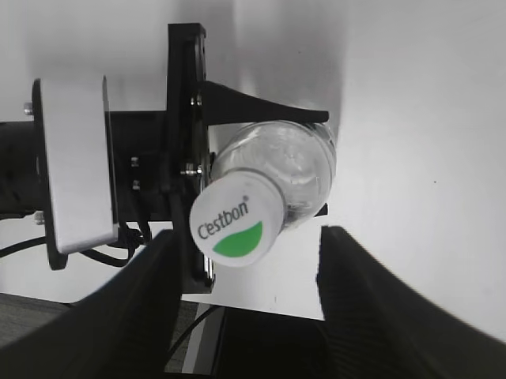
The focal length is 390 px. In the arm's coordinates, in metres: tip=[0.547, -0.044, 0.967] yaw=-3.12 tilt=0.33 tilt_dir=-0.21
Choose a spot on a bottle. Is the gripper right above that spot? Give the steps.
Bottle: pixel (241, 224)
Where the gripper would land: (263, 234)
Gap right in the picture ~ -0.008 m
Gap up in the picture ~ 0.002 m
Picture right, in the arm's axes = (cos(yaw), sin(yaw)) = (cos(-3.12), sin(-3.12)) = (-1.000, -0.022)
Picture up, in the arm's axes = (-sin(yaw), cos(yaw)) = (0.022, -1.000)
Move = gap right * picture right + gap up * picture up = -0.008 * (-1.000, -0.022) + 0.002 * (0.022, -1.000) = (0.008, -0.002) m
Goal = tip + move = (0.547, -0.044) + (0.008, -0.002) = (0.555, -0.046) m
Length of the move = sqrt(0.008**2 + (-0.002)**2) = 0.008 m
Lined up (within 0.02 m)? 0.008 < 0.02, so yes
